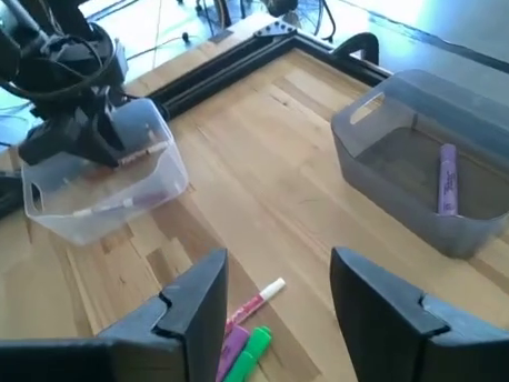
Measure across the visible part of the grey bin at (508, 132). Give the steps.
True span ~ 16.0 cm
Opposite edges: (393, 217), (483, 97)
Span in pixels = sqrt((483 - 393)**2 + (217 - 97)**2) = 150 px
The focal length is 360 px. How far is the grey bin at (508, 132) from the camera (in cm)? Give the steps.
Depth = focal length * true span / span in pixels = 360 * 16.0 / 150 = 38.4 cm
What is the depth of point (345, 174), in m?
0.439
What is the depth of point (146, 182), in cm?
45.2
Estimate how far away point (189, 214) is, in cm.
46.9
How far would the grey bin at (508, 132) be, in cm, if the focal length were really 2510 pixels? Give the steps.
Depth = focal length * true span / span in pixels = 2510 * 16.0 / 150 = 267.7 cm
